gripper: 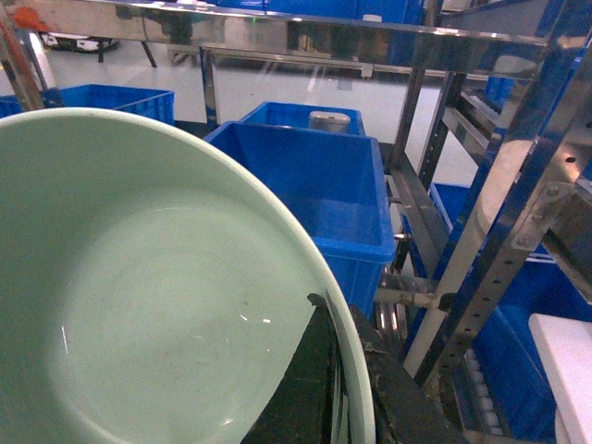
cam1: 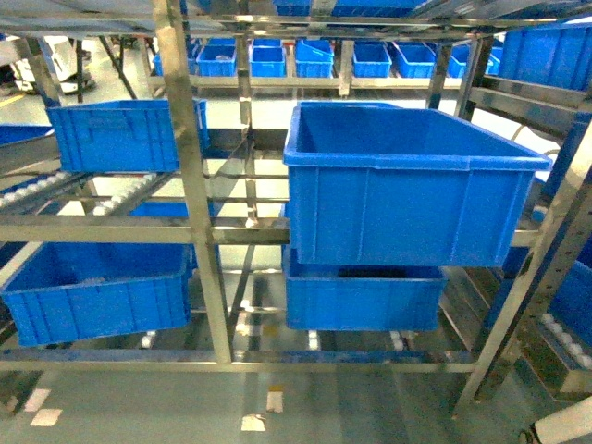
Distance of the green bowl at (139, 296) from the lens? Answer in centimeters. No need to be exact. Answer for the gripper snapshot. 11
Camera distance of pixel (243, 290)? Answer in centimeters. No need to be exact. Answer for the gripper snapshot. 11
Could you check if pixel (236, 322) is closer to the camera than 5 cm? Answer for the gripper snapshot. no
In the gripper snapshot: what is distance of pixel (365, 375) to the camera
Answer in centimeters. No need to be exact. 7
